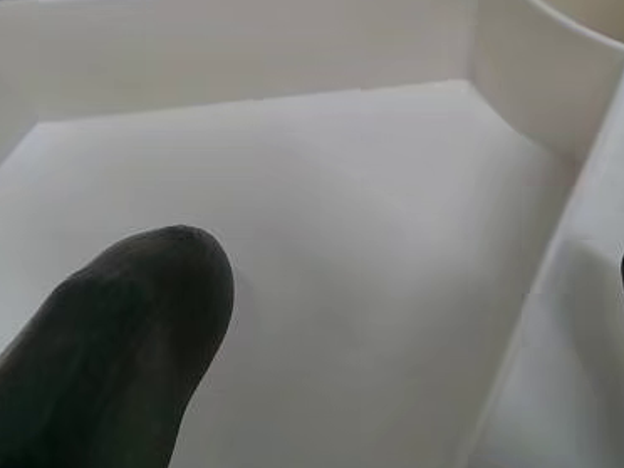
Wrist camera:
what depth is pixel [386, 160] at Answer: Somewhere near 5.1 inches.
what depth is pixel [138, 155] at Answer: Somewhere near 5.5 inches.
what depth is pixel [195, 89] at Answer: Somewhere near 5.5 inches.
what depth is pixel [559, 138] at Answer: Somewhere near 4.8 inches.
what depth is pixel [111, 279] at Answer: Somewhere near 3.0 inches.
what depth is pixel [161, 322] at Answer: Somewhere near 3.0 inches.
